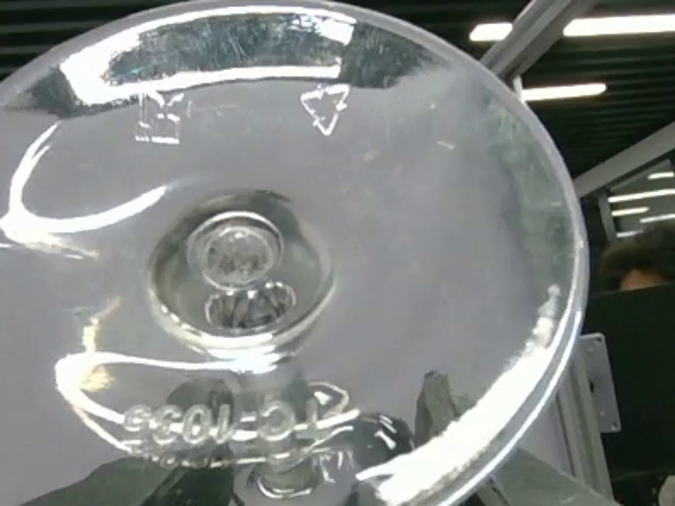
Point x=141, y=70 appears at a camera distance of 3.5 inches.
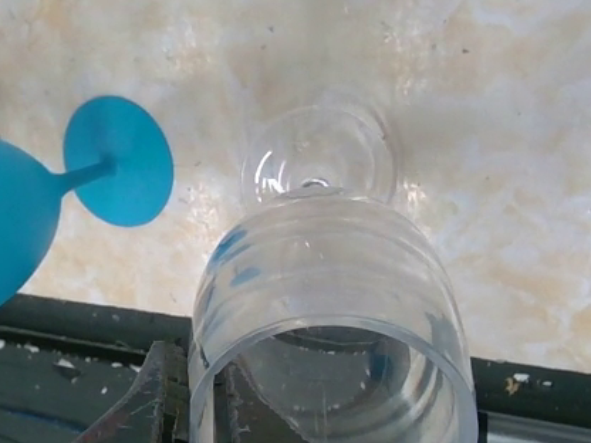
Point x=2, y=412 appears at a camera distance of 17.6 inches.
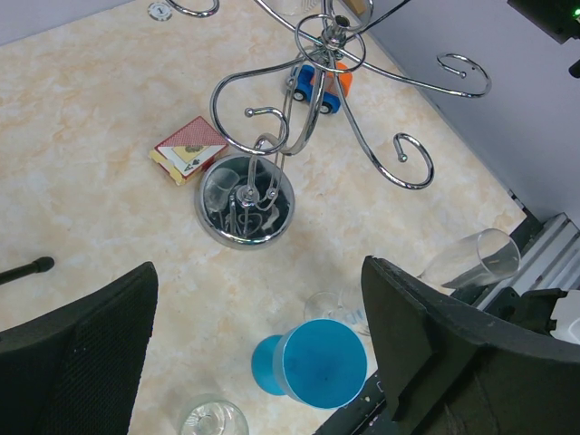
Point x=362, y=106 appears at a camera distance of 28.0 inches.
